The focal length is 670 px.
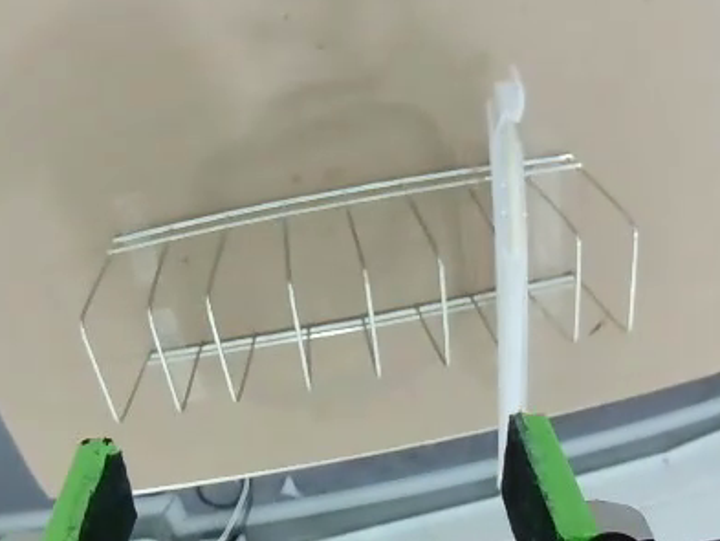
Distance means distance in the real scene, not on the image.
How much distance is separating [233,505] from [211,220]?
58.51 inches

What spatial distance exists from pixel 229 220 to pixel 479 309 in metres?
0.18

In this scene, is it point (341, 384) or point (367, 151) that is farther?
point (341, 384)

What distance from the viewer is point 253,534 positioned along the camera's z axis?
1789 mm

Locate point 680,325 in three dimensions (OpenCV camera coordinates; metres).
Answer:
(0.244, 0.040, 0.466)

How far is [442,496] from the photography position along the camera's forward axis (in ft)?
5.85

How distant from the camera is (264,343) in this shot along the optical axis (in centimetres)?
44.9

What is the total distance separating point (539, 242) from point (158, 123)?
10.03 inches

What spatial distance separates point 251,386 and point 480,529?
1424mm

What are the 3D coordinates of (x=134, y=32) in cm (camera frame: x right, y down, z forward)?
(-13.3, -14.2, 36.4)

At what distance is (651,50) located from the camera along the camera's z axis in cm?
38.3

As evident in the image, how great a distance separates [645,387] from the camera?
48.6 cm

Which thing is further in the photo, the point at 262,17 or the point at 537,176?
the point at 537,176

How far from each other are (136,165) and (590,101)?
28.7 centimetres

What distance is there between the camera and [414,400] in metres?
0.48

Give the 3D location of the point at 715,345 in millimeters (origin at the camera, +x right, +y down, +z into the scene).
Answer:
(283, 57, 477)

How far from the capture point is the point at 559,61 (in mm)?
384

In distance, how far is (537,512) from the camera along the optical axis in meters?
0.11

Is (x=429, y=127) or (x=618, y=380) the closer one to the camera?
(x=429, y=127)

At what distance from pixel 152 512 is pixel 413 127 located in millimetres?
1633

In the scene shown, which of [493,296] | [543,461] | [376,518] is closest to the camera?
[543,461]

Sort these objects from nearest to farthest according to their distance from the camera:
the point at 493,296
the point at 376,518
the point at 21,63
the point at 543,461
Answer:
the point at 543,461
the point at 21,63
the point at 493,296
the point at 376,518

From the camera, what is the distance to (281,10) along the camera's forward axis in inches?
14.39
